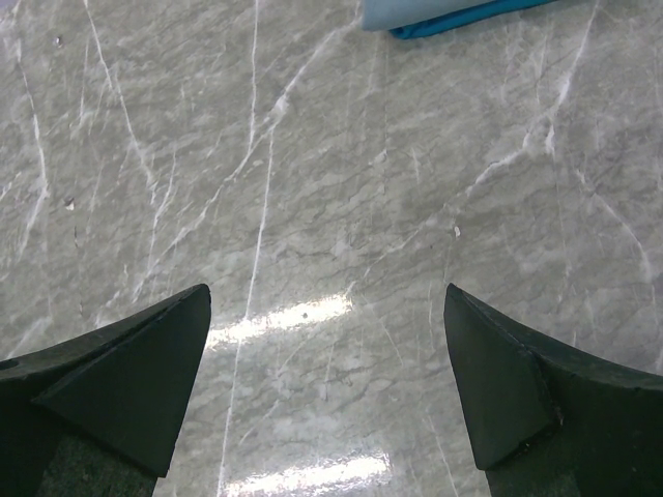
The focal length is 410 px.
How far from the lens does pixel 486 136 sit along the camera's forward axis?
0.986 feet

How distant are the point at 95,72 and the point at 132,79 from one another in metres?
0.05

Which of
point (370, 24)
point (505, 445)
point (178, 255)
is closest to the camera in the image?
point (505, 445)

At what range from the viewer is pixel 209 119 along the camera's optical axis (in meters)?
0.37

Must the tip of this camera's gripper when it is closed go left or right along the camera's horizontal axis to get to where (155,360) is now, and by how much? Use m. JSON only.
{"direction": "left", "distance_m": 0.043}

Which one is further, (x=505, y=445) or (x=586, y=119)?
(x=586, y=119)

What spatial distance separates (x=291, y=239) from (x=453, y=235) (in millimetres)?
125

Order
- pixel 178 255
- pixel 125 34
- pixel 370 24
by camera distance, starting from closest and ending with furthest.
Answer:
pixel 370 24, pixel 178 255, pixel 125 34

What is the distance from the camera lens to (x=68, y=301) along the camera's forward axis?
0.38m

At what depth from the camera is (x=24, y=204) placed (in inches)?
16.29

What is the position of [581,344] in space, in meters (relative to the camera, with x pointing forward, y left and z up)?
(0.259, -0.155, -0.062)

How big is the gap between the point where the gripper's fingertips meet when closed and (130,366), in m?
0.07

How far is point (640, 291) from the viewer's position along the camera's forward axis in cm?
25.5

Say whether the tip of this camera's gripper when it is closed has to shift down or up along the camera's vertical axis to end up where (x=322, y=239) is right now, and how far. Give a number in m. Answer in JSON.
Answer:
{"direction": "up", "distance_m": 0.024}

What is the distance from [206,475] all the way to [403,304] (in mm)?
199

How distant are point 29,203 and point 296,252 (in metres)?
0.30

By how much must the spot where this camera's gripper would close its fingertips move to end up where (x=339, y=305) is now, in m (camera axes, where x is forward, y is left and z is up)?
(0.156, -0.005, -0.026)

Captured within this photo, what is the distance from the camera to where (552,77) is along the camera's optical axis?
0.970 ft

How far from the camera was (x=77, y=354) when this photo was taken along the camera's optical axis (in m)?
0.08

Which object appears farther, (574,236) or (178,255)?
(178,255)

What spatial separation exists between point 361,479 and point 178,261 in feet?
0.74

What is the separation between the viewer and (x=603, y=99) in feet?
0.93

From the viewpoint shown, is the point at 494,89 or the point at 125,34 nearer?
the point at 494,89

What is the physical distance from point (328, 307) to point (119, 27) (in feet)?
1.23

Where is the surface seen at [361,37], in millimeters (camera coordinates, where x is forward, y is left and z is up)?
(345, -18, 178)

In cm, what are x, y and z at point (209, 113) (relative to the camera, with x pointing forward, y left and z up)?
(37.2, 11.9, 12.2)

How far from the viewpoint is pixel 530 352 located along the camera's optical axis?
0.09 meters
